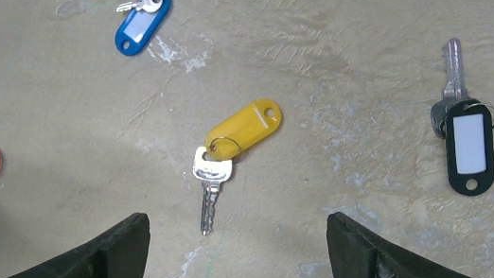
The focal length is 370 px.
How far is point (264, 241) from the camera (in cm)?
21.9
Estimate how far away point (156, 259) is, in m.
0.235
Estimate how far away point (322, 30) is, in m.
0.214
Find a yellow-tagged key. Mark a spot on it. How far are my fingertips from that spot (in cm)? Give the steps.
Where the fingertips would meet: at (237, 220), depth: about 15.0 cm
Yellow-tagged key: at (257, 119), depth: about 21.8 cm
Forward = object depth - fingertip depth = 21.8 - 15.0 = 6.8 cm
Right of the fingertips: about 1.2 cm
Down from the fingertips: about -5.2 cm
Straight-line distance = sqrt(forward^2 + right^2 + down^2) = sqrt(6.8^2 + 1.2^2 + (-5.2)^2) = 8.6 cm
